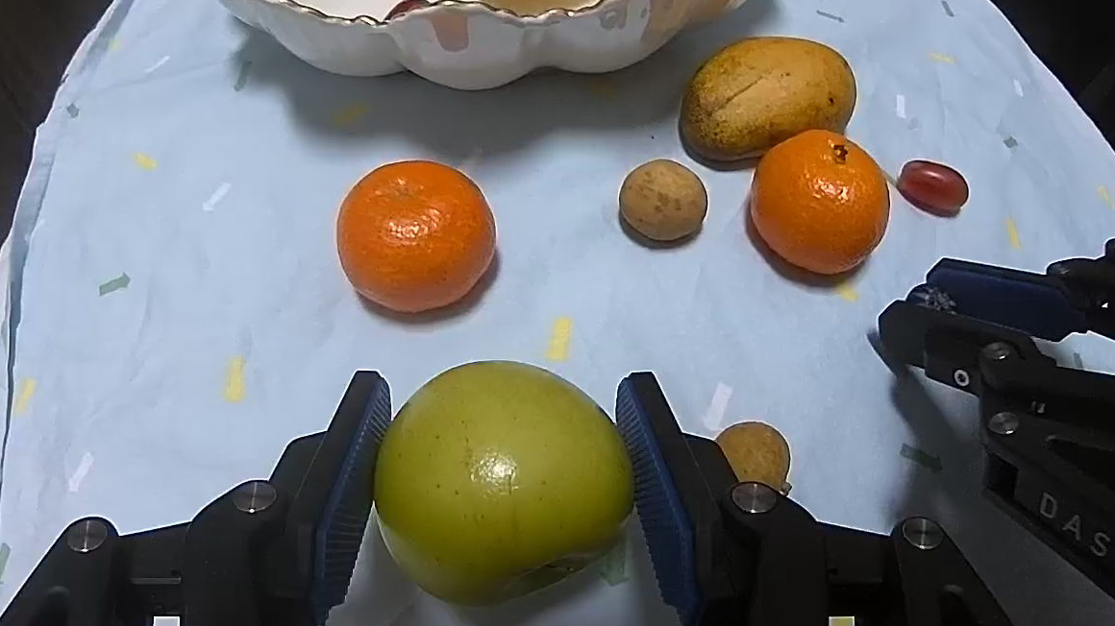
Operator: Would getting the small orange at (415, 222) to the green apple involve moving it closer to the camera or farther from the camera?
Robot: closer
Operator: Is the small orange at (415, 222) too wide for fingers limited to a 8.8 centimeters opening? Reply YES or NO.
Robot: NO
Operator: Toward the small orange at (415, 222) in the image: is the green apple moved up or down?
Robot: up
